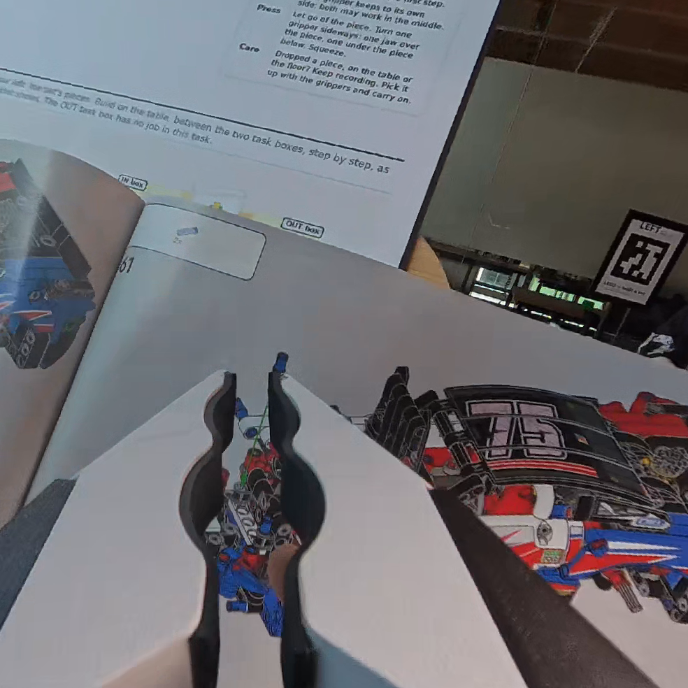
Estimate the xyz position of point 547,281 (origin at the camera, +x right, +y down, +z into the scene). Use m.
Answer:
(1.130, -0.310, 3.595)

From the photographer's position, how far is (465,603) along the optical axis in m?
0.074

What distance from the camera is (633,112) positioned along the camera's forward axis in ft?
11.211

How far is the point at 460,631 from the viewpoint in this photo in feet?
0.227

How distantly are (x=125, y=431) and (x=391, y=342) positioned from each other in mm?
97

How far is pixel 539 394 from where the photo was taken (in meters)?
0.202

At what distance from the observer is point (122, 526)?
79 mm

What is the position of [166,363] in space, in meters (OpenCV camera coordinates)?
(-0.063, 0.008, 0.192)

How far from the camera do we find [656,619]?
0.196m

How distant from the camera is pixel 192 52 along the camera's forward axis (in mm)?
243

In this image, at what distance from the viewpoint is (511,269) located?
361.1 cm

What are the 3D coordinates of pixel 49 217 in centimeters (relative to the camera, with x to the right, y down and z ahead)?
(-10.3, -4.3, 19.1)

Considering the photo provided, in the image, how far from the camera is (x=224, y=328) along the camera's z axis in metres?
0.193
